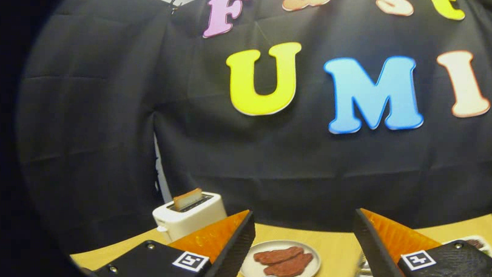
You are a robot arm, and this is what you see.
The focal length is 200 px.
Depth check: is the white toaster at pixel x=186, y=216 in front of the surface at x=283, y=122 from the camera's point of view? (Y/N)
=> Y
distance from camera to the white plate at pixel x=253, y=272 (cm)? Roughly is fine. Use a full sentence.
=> The z-distance from the camera to the white plate at pixel x=253, y=272 is 36 centimeters.
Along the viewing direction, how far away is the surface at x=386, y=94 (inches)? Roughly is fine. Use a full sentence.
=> The z-distance from the camera to the surface at x=386, y=94 is 20 inches.
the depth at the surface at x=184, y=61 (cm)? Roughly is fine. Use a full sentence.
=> The surface at x=184, y=61 has a depth from the camera of 98 centimeters.
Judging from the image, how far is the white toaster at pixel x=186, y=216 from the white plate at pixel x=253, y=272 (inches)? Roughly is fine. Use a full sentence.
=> The distance separating the white toaster at pixel x=186, y=216 and the white plate at pixel x=253, y=272 is roughly 9 inches.
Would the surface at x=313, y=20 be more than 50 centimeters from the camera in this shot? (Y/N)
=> Y
